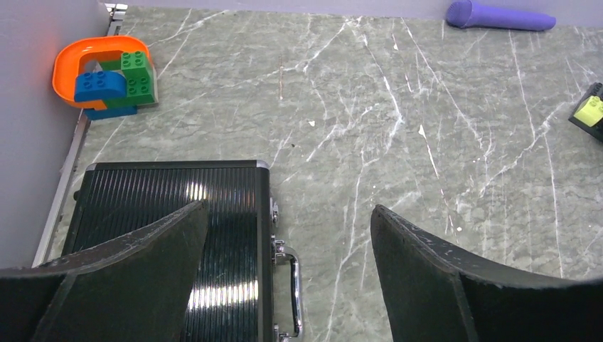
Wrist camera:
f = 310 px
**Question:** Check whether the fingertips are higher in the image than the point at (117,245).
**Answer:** Yep.

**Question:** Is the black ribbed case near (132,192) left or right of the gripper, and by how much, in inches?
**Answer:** left by 7.0

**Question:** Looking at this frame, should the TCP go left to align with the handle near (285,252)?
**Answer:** Yep.

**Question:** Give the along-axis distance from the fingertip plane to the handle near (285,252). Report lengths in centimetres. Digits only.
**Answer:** 7.3

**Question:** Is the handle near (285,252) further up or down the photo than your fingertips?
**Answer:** Down.

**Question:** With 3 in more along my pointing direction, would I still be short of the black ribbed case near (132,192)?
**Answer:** Yep.

